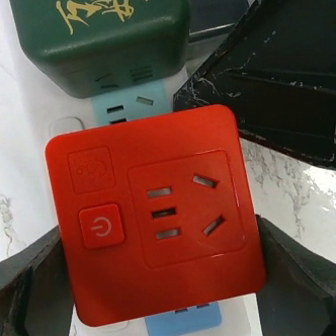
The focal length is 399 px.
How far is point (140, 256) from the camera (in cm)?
11.8
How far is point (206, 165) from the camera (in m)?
0.118
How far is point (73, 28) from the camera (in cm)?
12.5
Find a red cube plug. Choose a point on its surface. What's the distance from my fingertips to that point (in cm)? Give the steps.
Where the fingertips would meet: at (167, 229), depth ≈ 14.9 cm
Red cube plug: at (157, 210), depth ≈ 11.8 cm
Forward = object depth − fingertip depth = 11.8 − 14.9 = -3.1 cm
Right of the fingertips ≈ -0.3 cm
Down from the fingertips ≈ -1.0 cm
Straight-line distance = √(forward² + right² + down²) = √((-3.1)² + (-0.3)² + (-1.0)²) = 3.3 cm
